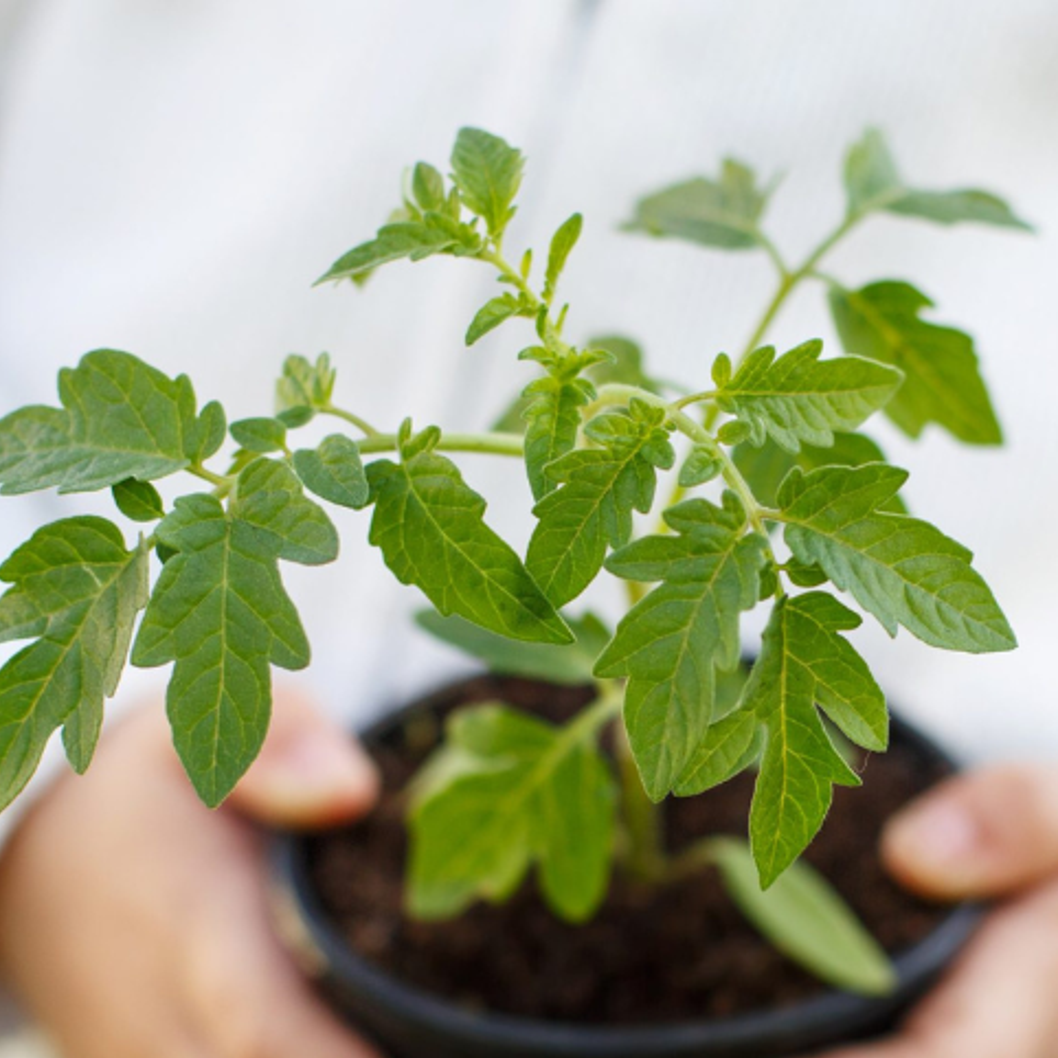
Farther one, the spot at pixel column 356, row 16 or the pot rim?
The spot at pixel column 356, row 16 is more distant.
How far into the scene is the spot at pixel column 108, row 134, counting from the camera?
650 mm or so.
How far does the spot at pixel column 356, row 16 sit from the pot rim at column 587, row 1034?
Around 215 mm, point to point.
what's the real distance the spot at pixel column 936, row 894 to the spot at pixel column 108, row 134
They're about 235 mm apart.
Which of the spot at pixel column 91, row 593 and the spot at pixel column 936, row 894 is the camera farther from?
The spot at pixel column 936, row 894 is farther.
